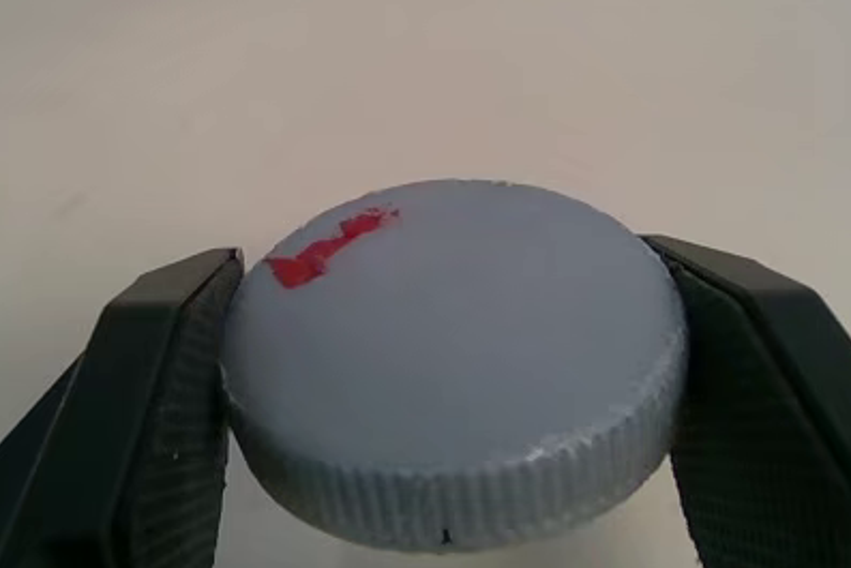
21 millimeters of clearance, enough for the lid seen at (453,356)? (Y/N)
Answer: N
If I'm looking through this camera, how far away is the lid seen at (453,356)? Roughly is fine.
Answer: 3 inches from the camera.
